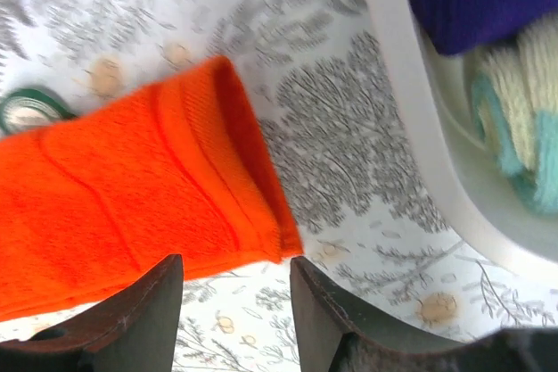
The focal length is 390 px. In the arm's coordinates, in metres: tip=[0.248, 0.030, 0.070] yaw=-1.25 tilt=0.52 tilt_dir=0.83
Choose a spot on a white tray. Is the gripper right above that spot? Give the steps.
White tray: at (553, 250)
Where the gripper would land: (265, 205)
Offset right in the picture ~ 0.100 m
Offset up in the picture ~ 0.019 m, ignoring height (the point only appears below the landing spot because of the viewpoint)
Picture right, in the arm's axes = (cos(yaw), sin(yaw)) = (cos(-1.25), sin(-1.25)) = (0.315, -0.949)
Picture up, in the arm's axes = (-sin(yaw), cos(yaw)) = (0.949, 0.315)
Move = offset right * picture right + offset up * picture up = 0.100 * (0.315, -0.949) + 0.019 * (0.949, 0.315) = (0.050, -0.089) m
New position = tip + move = (0.248, 0.030) + (0.050, -0.089) = (0.298, -0.059) m
Length of the move = sqrt(0.050**2 + (-0.089)**2) = 0.102 m
Lined up (within 0.02 m)? 0.102 >= 0.02, so no
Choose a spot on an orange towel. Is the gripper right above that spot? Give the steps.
Orange towel: at (18, 235)
Where the gripper would land: (265, 205)
Offset right in the picture ~ -0.172 m
Offset up in the picture ~ -0.043 m
Picture right, in the arm's axes = (cos(yaw), sin(yaw)) = (cos(-1.25), sin(-1.25)) = (0.315, -0.949)
Picture up, in the arm's axes = (-sin(yaw), cos(yaw)) = (0.949, 0.315)
Move = offset right * picture right + offset up * picture up = -0.172 * (0.315, -0.949) + (-0.043) * (0.949, 0.315) = (-0.095, 0.150) m
New position = tip + move = (0.248, 0.030) + (-0.095, 0.150) = (0.153, 0.180) m
Length of the move = sqrt((-0.095)**2 + 0.150**2) = 0.178 m
Lined up (within 0.02 m)? 0.178 >= 0.02, so no
